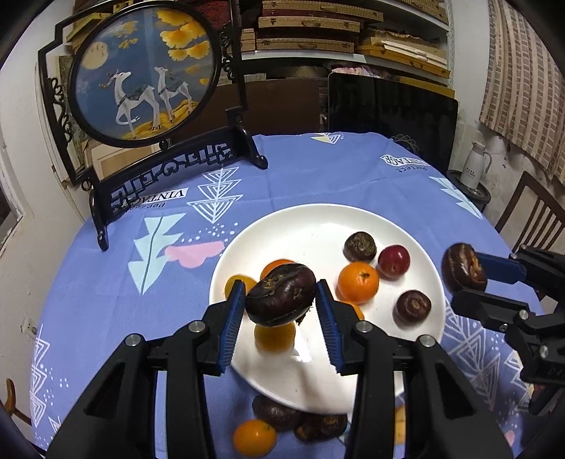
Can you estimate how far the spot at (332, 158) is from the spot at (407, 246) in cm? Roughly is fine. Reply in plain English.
The straight-line distance between the spot at (407, 246) and the spot at (332, 158) is 31 cm.
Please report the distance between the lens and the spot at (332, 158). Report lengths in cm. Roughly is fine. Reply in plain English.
Along the camera's viewing axis, the spot at (332, 158) is 48 cm out.
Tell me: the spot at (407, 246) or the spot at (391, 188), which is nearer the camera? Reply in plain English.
Of the spot at (407, 246) and the spot at (391, 188), the lower depth value goes to the spot at (407, 246).
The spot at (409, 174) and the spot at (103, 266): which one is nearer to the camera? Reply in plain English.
Looking at the spot at (409, 174) and the spot at (103, 266), what sits nearer the lens is the spot at (103, 266).
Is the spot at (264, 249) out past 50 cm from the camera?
No
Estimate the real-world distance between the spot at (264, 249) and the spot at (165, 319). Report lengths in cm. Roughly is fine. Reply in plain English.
Between the spot at (264, 249) and the spot at (165, 319), the distance is 15 cm.
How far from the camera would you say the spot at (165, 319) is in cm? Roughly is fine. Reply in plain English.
From the look of it, the spot at (165, 319) is 21 cm from the camera.
